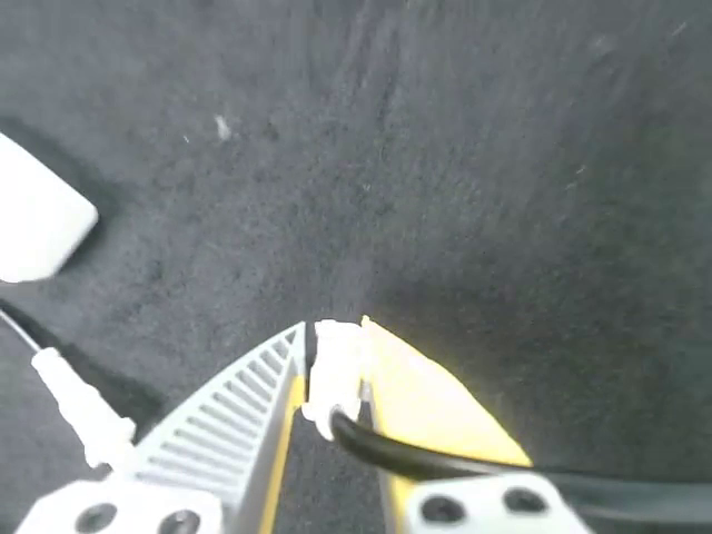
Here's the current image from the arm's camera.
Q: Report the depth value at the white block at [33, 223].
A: About 15.4 cm from the camera.
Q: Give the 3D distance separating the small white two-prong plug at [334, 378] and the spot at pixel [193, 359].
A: Just about 7.2 cm.
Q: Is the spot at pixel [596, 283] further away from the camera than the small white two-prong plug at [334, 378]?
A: Yes
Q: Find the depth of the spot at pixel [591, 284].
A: Maybe 17.4 cm.
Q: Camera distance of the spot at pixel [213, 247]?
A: Roughly 16.8 cm from the viewpoint.
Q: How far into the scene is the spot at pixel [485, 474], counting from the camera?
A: Close to 8.0 cm.
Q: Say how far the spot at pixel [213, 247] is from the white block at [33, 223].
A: About 5.3 cm.
